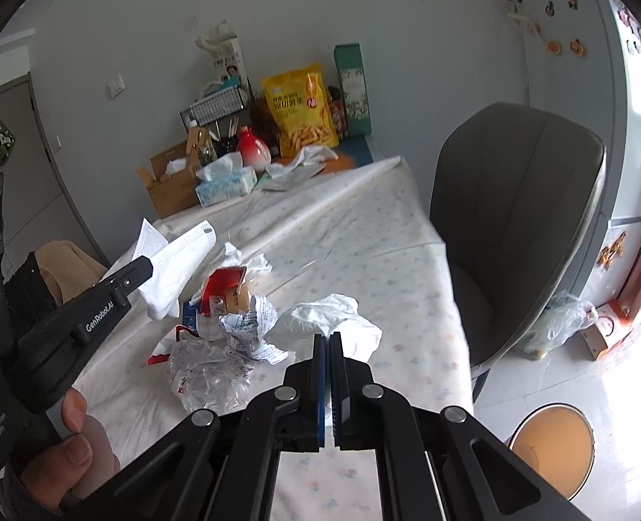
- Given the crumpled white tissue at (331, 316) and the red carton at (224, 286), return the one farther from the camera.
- the red carton
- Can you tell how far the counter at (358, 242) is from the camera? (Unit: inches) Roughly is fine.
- 15 inches
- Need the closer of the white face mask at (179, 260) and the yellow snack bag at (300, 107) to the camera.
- the white face mask
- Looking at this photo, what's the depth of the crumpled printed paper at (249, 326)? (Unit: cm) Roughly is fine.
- 22 centimetres
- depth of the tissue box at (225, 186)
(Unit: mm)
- 600 millimetres
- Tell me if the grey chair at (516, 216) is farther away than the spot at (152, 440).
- yes
